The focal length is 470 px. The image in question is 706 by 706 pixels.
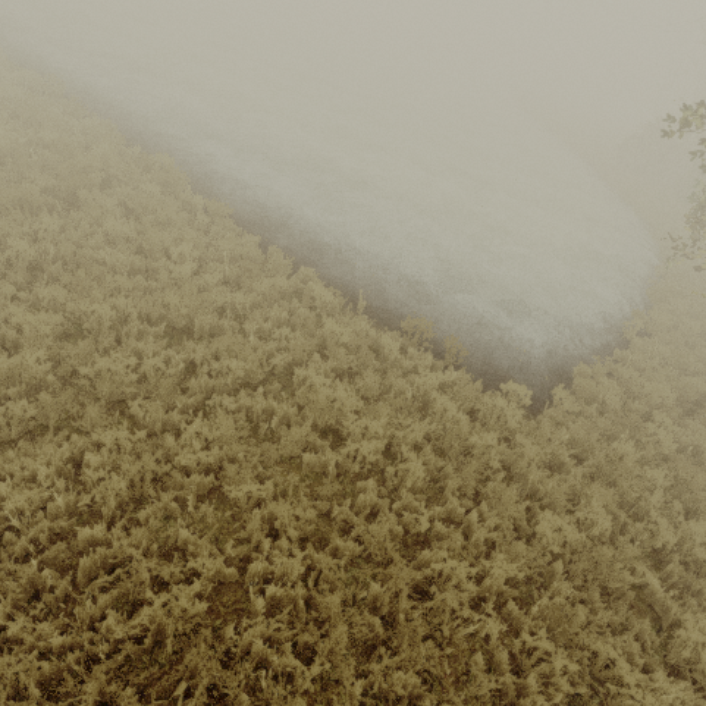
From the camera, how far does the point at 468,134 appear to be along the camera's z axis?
29.1m

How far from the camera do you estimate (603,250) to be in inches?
680

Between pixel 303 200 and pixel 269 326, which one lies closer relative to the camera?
pixel 269 326

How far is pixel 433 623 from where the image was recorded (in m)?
5.34

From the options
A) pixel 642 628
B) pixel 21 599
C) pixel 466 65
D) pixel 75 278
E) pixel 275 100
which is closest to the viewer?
pixel 21 599

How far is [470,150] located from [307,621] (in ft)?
85.6

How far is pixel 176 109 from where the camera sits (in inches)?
654

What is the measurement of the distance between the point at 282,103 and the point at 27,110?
12.8 m

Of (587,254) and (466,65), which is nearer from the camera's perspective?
(587,254)

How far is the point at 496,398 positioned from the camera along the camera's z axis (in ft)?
25.3

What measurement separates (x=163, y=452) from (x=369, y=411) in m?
2.72

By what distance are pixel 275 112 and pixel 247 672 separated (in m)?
21.0

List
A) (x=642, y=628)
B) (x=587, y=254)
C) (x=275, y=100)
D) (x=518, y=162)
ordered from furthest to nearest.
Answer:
(x=518, y=162) → (x=275, y=100) → (x=587, y=254) → (x=642, y=628)

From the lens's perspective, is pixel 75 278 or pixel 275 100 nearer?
pixel 75 278

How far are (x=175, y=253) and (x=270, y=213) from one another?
4.11 meters

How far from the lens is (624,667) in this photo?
196 inches

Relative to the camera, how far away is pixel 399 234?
13.5 meters

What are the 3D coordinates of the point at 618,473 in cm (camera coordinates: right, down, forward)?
(415, 184, 724)

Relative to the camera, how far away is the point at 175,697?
4467 mm

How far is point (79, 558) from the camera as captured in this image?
471 cm
